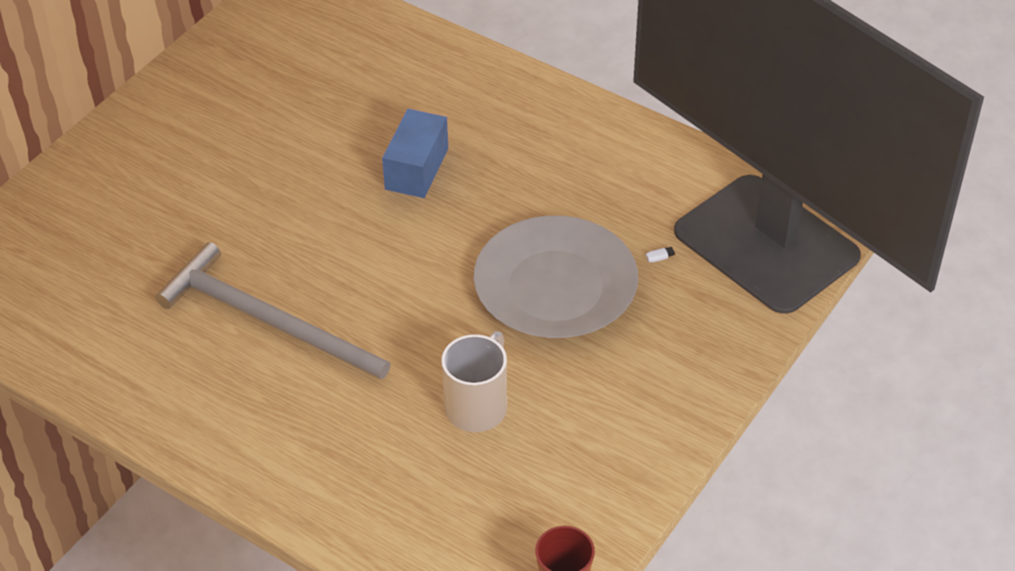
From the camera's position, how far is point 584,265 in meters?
2.459

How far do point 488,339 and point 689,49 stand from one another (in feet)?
1.574

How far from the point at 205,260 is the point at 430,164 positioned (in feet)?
1.125

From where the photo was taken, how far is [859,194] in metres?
2.266

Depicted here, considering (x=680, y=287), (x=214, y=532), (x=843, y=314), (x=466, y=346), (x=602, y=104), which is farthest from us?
(x=843, y=314)

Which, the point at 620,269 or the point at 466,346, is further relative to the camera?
the point at 620,269

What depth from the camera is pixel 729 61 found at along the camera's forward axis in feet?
7.646

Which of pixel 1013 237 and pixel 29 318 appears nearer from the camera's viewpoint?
pixel 29 318

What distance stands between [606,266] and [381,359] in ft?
1.129

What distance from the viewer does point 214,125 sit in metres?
2.653

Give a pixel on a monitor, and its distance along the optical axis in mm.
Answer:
(810, 139), 2286 mm

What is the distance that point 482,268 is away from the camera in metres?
2.433

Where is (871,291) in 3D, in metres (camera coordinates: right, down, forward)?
(0.713, 0.012, 3.531)

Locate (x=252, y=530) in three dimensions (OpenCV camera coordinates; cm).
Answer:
(-30.8, 29.6, 218.1)

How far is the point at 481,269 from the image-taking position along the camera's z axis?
2.432 meters

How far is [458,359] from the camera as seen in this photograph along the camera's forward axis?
2.280m

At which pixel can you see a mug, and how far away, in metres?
(475, 367), 2.302 metres

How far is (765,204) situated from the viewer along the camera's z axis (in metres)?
2.450

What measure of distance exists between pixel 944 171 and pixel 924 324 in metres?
1.396
